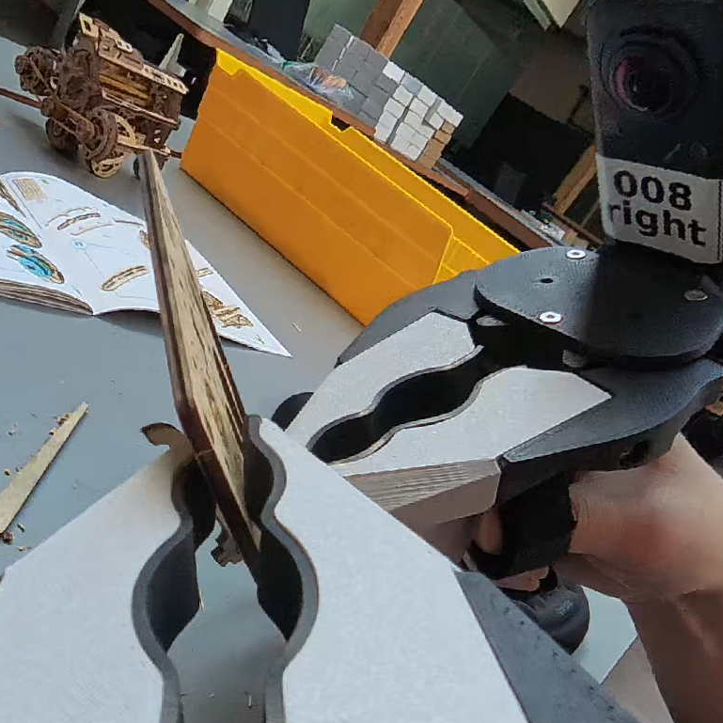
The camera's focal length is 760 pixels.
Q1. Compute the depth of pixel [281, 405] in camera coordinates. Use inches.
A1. 15.8

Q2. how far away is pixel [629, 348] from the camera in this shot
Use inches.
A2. 8.7

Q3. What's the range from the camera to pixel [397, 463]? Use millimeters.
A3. 188

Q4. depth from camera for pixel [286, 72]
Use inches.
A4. 120.5

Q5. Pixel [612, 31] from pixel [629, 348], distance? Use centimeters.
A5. 7.9

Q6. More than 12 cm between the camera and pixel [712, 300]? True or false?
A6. True

